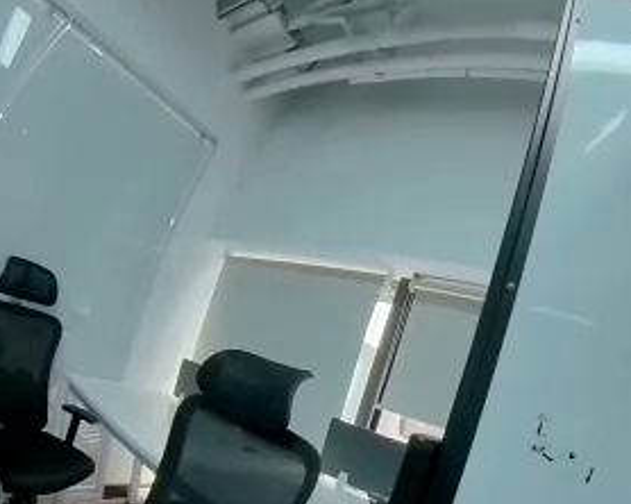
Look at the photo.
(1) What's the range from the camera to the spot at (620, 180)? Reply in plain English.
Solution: The distance between the lens and the spot at (620, 180) is 0.19m.
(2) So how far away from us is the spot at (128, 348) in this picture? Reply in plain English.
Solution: The z-distance from the camera to the spot at (128, 348) is 2.00m.
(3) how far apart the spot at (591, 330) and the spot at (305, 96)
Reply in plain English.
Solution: Going straight from the spot at (591, 330) to the spot at (305, 96) covers 2.69m.
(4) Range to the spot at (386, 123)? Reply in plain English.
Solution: The distance between the lens and the spot at (386, 123) is 2.01m.
